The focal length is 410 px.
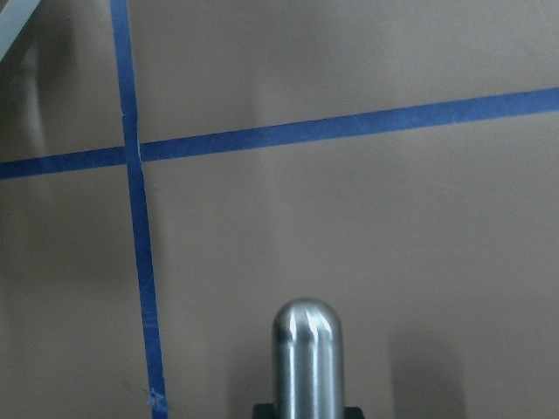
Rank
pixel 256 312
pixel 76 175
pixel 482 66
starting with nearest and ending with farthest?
pixel 482 66, pixel 256 312, pixel 76 175

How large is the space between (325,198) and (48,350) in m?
0.186

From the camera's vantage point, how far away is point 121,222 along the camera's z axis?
221 millimetres

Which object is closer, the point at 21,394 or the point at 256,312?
the point at 256,312

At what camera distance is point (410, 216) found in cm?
18.4

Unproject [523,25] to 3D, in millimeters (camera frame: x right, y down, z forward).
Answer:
(102, -78, 169)

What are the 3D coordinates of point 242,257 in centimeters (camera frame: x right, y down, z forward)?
(-1.9, 2.3, 20.5)

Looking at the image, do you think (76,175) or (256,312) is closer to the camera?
(256,312)

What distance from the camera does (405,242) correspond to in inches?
7.29

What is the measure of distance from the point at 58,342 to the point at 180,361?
79 mm

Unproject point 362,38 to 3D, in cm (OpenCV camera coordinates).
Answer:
(3.8, -7.9, 18.6)

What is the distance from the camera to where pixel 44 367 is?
239 millimetres

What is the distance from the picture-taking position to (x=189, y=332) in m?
0.214

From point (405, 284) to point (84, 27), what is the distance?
0.215 meters

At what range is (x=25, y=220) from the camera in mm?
237

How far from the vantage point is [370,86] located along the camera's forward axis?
7.31 inches

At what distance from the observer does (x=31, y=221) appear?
23.6 centimetres

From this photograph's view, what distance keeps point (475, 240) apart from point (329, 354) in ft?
0.273

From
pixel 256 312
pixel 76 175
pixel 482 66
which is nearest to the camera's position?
pixel 482 66

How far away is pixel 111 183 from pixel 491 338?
0.665 feet

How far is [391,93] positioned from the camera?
0.602 feet

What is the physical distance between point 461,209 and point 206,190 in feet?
0.399
